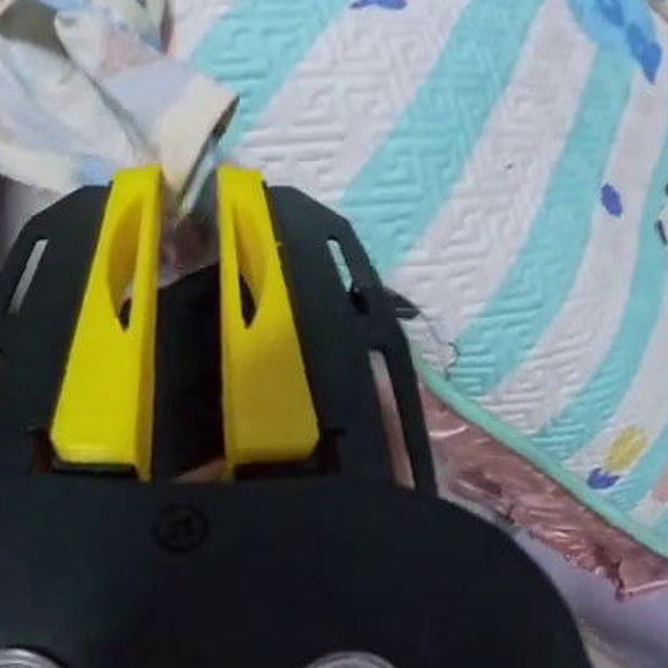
distance between the spot at pixel (530,43) and the spot at pixel (486,442) (cm)	35.3
relative depth the spot at pixel (486,442) wrt the spot at pixel (285,43) (cm)	19.0
camera-nearest of the spot at pixel (70,237) and the spot at pixel (548,150)	spot at pixel (70,237)
distant one of the spot at pixel (325,132), the spot at pixel (530,43)	spot at pixel (530,43)
the spot at pixel (419,240) camera range (cm)	31.8
